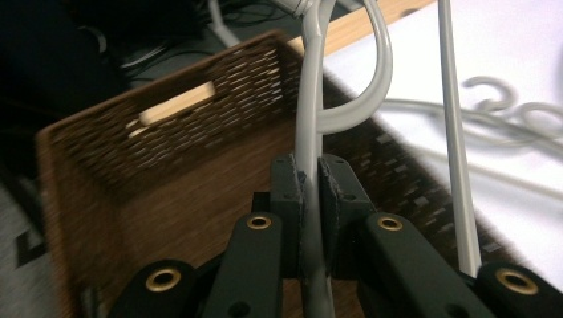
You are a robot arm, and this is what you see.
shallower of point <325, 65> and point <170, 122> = Point <170, 122>.
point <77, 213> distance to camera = 0.250 m.
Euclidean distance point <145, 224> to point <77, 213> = 0.087 m.
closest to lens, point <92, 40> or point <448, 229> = Point <448, 229>.
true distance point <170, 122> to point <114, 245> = 0.144 m.
